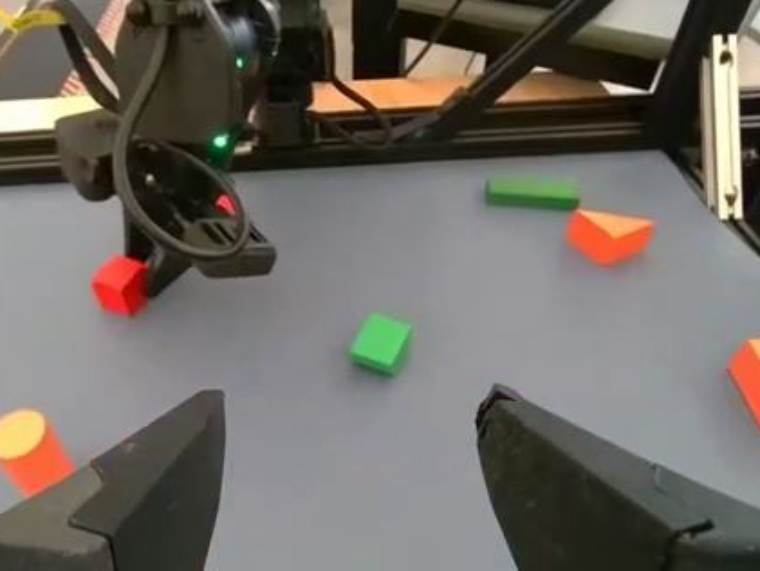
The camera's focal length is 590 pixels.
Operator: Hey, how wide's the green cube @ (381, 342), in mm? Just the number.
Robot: 34
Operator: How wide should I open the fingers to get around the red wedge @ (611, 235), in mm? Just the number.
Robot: 40
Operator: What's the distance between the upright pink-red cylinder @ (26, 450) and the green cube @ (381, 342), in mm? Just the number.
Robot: 219
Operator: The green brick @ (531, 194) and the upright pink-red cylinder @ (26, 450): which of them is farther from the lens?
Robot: green brick
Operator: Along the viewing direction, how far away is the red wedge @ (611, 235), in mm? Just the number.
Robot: 436
